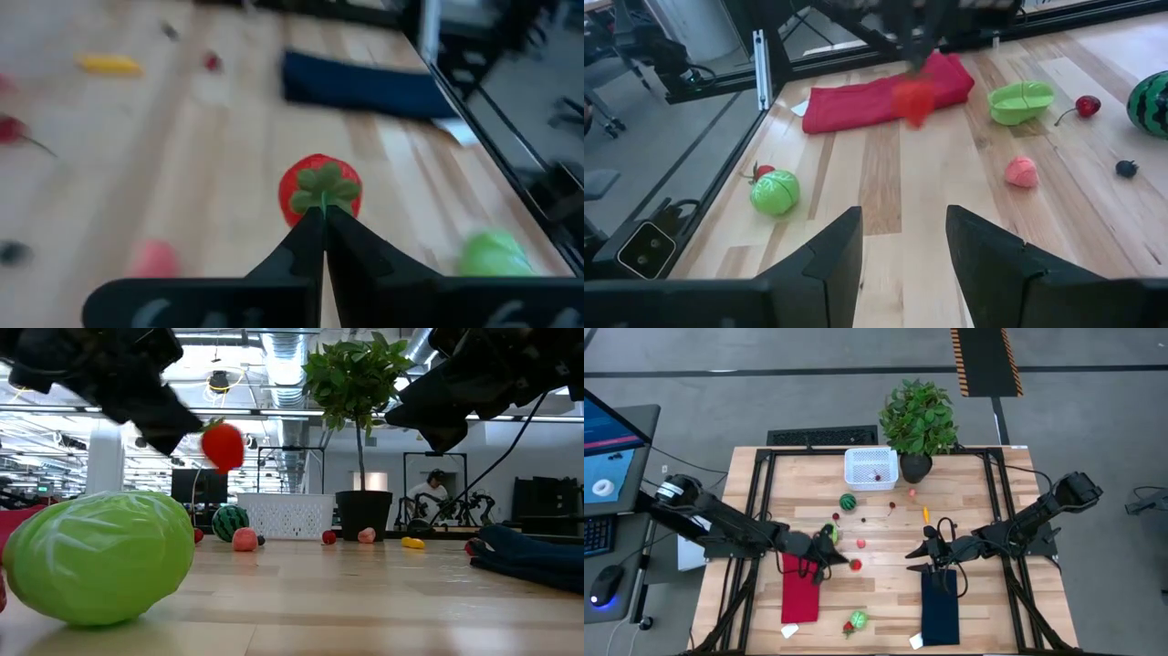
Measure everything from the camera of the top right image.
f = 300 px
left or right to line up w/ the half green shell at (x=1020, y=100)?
right
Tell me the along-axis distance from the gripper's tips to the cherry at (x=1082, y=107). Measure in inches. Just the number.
9.5
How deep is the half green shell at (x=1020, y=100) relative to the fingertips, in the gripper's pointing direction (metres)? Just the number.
0.244
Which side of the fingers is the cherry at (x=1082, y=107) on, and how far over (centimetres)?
right 22.1
